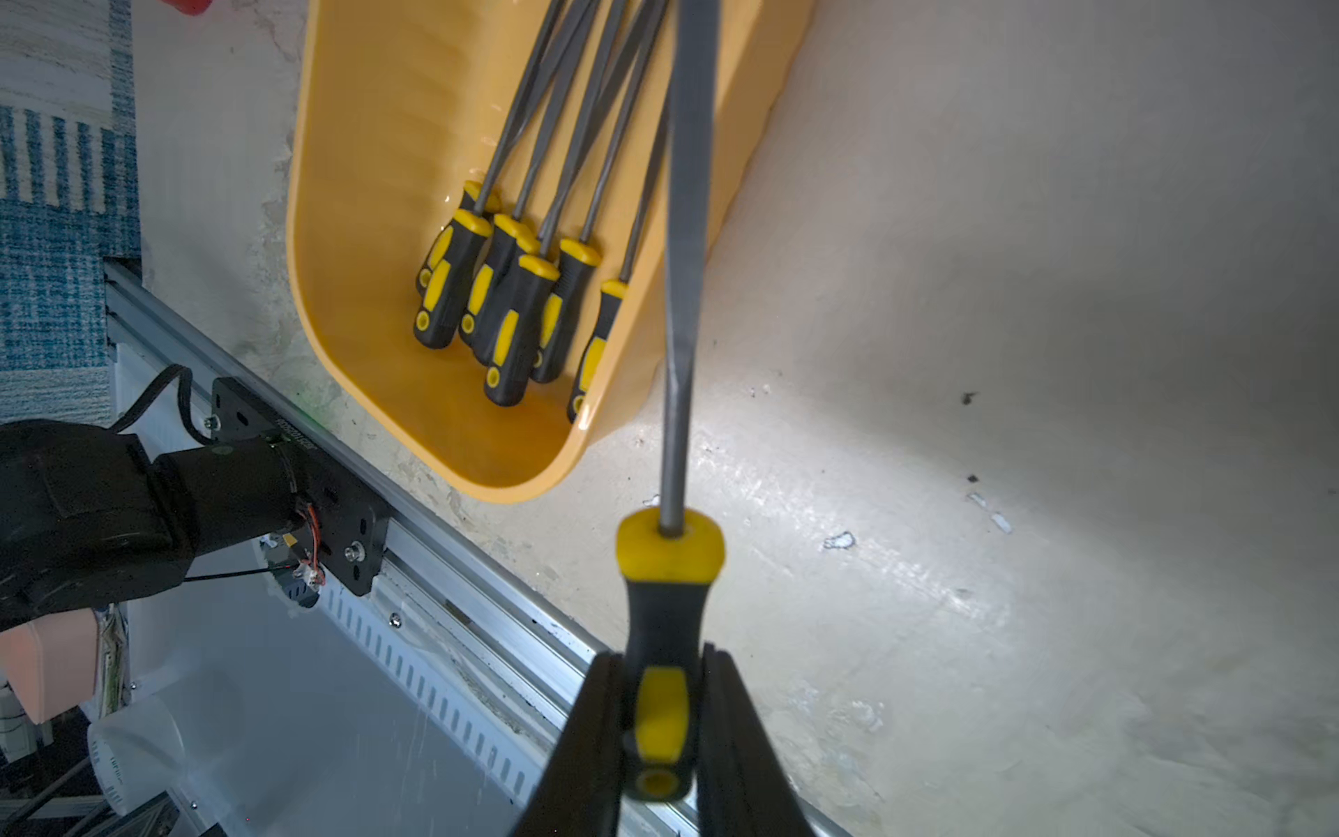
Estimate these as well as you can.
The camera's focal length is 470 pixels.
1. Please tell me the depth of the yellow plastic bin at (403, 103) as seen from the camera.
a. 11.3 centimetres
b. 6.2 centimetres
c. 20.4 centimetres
c
